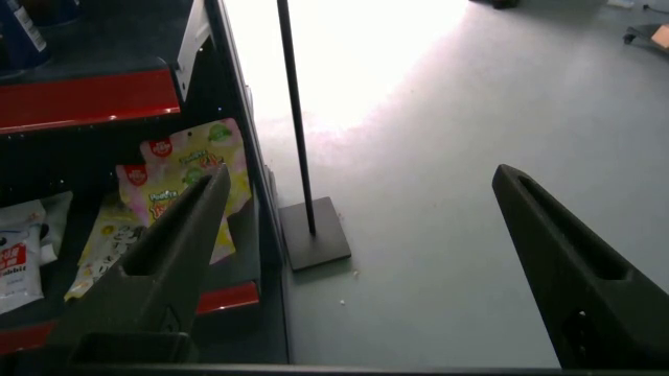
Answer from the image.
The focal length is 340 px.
If I'm looking through this camera, how far away is the spot at (624,163)? Measure in m.
It's roughly 1.73m from the lens.

Need depth of the spot at (240,252) from the camera. Measure in m.
Somewhere near 0.67m.

Estimate, in the real 3D scene, the distance from the spot at (240,252) to the spot at (610,153). Measure in m.
roughly 1.98m

If you measured straight from the spot at (624,163) to the spot at (462,73) with a ruler, what would you get? Measure in m.
Looks like 0.97m.

Which one is less deep in the scene, the spot at (323,300) or the spot at (610,153)?
Going with the spot at (323,300).

What depth would a depth sensor at the camera report for the spot at (307,59)? Measure in m.
Maybe 2.18m.

Say whether the spot at (161,132) is located less than 1m from the camera that shot this. Answer yes or no.
yes

How far apart are the spot at (161,132) and the spot at (307,59) in real space, point to point? Measure in m.
Straight line: 1.66m.

